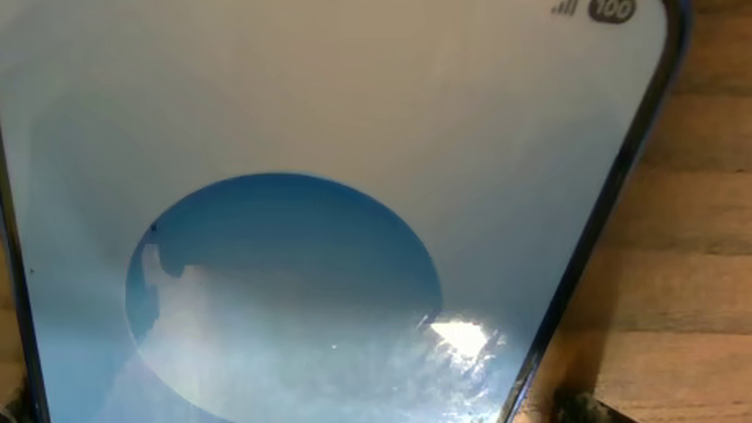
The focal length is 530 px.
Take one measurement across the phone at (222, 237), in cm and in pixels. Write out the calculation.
True span ≈ 7.7 cm
Endpoints: (5, 237), (594, 237)
Span in the image = 594 − 5 = 589 px
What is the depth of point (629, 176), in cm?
7.1
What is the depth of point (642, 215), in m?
0.07
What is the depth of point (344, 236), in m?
0.07
